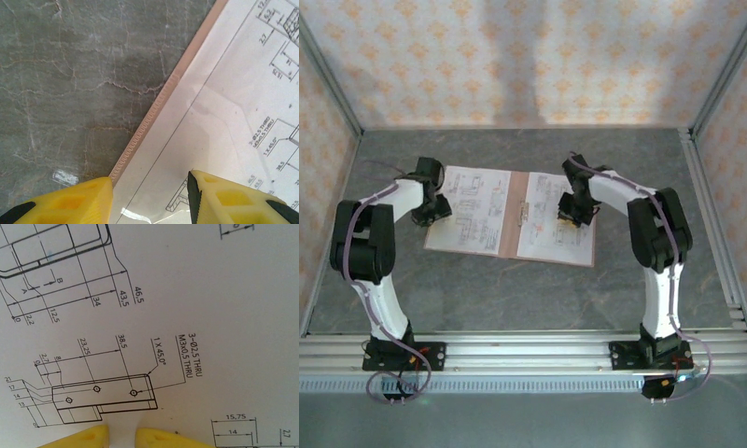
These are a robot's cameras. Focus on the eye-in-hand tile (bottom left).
Operator: Determine the left-right offset of the drawing at [197, 301] from the fingertips.
Robot: Right 0.020m
Operator: Range to the drawing at [197, 301]?
Robot: 0.062m
